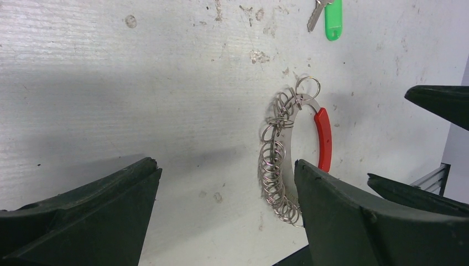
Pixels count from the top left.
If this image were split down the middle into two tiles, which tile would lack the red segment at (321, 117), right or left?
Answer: Left.
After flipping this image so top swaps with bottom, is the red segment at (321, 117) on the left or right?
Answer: Right.
